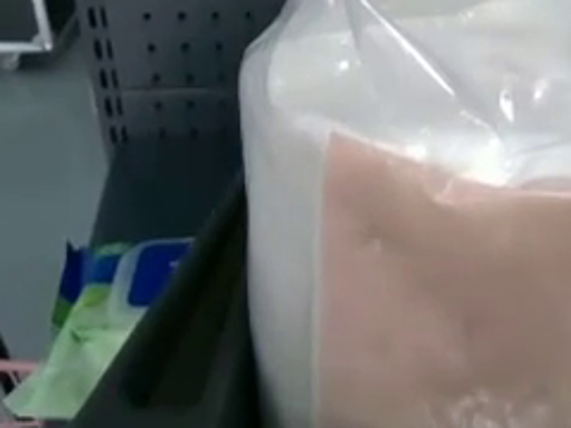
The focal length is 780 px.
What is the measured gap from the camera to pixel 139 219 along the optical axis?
0.591 meters

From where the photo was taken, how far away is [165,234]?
57.7 cm

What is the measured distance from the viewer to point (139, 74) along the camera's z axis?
2.131ft

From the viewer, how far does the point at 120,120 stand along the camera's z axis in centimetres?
66.7

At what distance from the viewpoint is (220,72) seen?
2.122 ft
